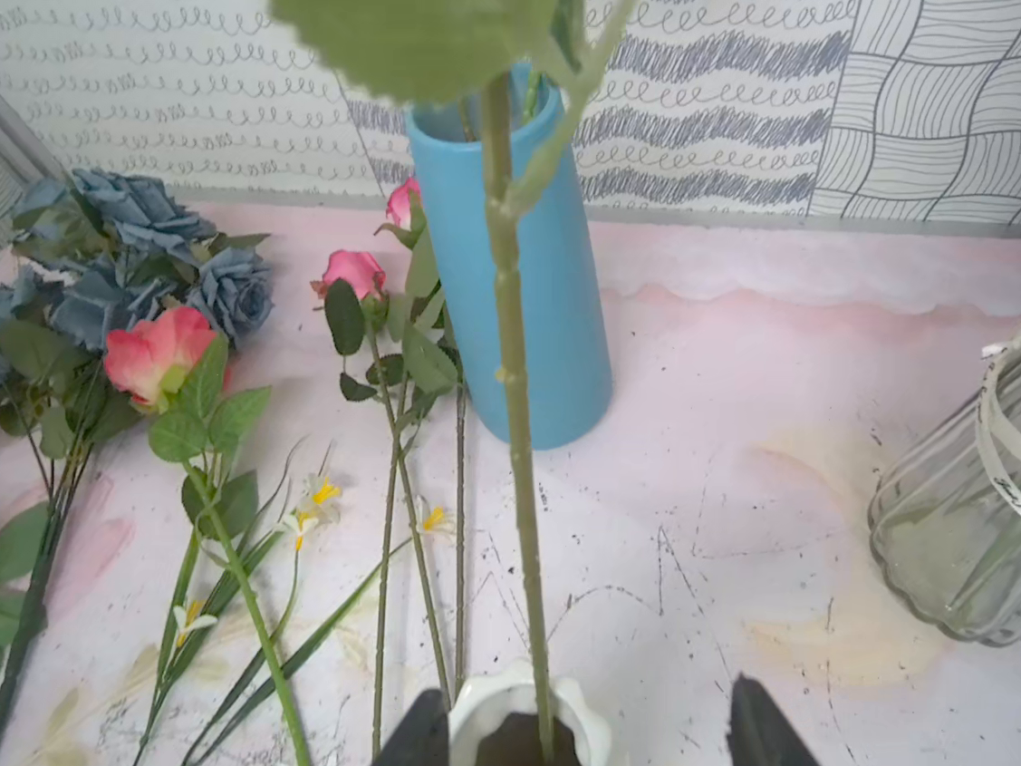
Input: Would you mind estimating how wide the pink bloom at [158, 350] is? (Unit: millimetres) Leave out the unit.
Output: 50
Input: Could you figure out which of the blue vase at [556, 263] and the pink bloom at [158, 350] is farther away?
Output: pink bloom
